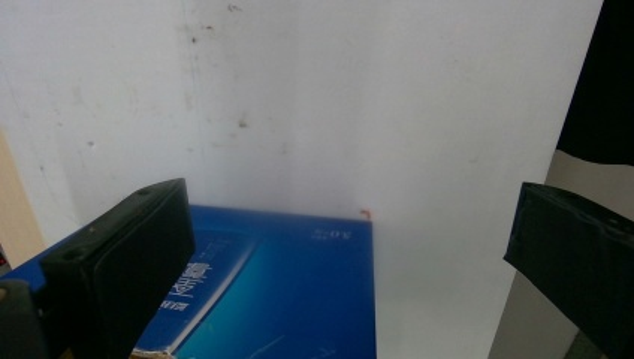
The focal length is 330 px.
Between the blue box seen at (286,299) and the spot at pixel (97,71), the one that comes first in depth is the blue box seen at (286,299).
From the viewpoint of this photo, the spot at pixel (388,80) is 25.3 cm away.
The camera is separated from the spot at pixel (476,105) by 25.2 cm.
